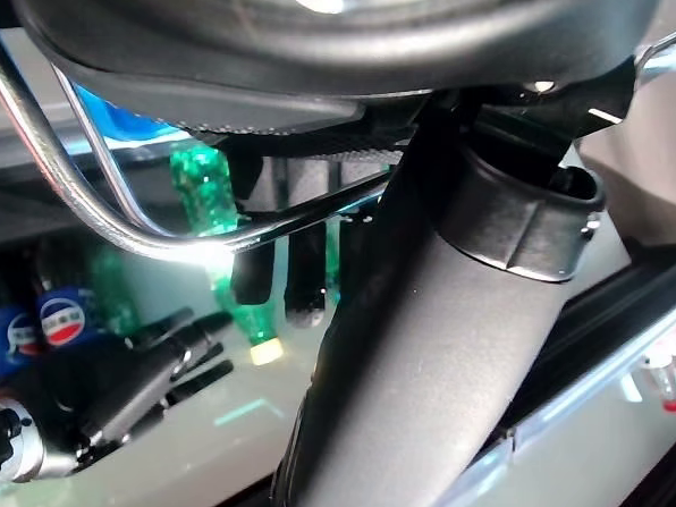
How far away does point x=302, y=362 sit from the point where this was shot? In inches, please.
23.5 inches from the camera.
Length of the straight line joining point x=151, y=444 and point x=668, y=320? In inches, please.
Estimated: 29.0 inches.
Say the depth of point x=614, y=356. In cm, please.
Close to 46.3 centimeters.
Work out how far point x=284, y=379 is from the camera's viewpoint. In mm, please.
It's 584 millimeters away.
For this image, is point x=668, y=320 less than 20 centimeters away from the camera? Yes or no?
no
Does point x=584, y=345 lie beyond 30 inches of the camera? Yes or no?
no
